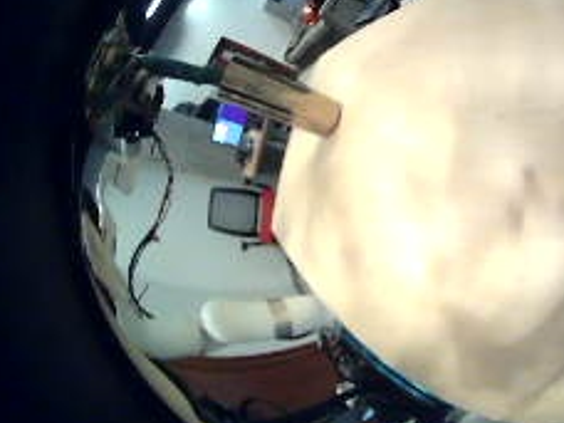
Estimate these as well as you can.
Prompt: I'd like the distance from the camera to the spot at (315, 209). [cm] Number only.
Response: 46.3

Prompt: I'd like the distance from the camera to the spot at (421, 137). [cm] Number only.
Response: 17.3

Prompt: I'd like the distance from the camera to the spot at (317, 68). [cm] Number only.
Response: 62.8

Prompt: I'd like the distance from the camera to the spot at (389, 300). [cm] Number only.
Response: 22.3

